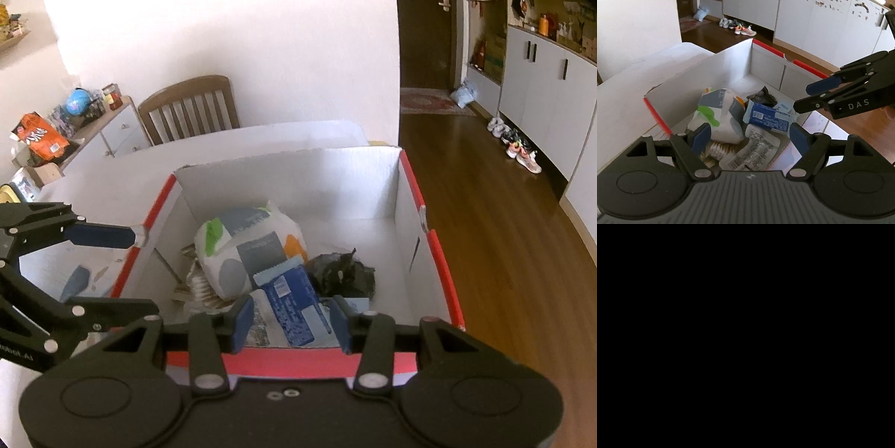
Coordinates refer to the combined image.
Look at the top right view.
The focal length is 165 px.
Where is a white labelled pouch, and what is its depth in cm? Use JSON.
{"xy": [752, 150], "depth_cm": 26.5}
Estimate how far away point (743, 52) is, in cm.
39.4
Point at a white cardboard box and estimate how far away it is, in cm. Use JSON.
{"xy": [700, 70], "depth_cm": 31.6}
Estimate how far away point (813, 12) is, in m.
1.58
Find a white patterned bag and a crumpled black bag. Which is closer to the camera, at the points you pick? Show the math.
White patterned bag: pixel (717, 113), depth ~ 26.1 cm
Crumpled black bag: pixel (763, 96), depth ~ 33.4 cm
Compare the depths: 26.1 < 33.4
Closer: white patterned bag
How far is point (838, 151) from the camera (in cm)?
8.5
